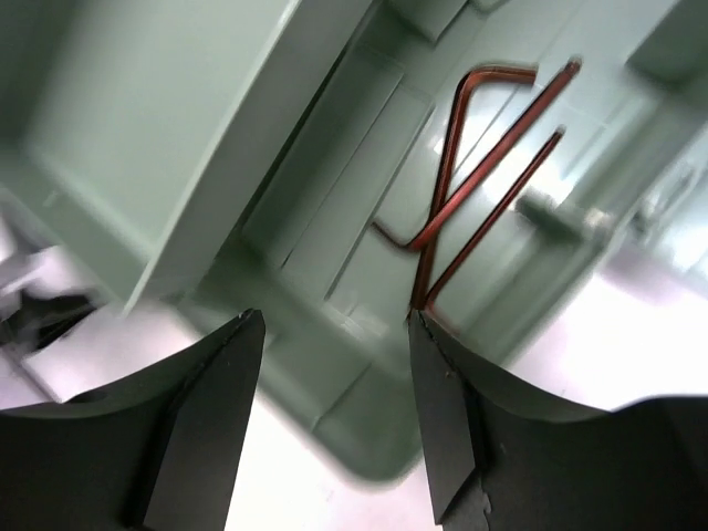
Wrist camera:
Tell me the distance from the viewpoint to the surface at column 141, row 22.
20.4 centimeters
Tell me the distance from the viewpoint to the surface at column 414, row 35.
29.3 centimeters
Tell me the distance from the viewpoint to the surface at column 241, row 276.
30.8 centimeters
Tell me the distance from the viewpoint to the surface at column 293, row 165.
32.7 centimeters
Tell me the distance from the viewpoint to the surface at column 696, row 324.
26.4 centimeters
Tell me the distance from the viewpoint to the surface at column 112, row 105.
21.4 centimeters
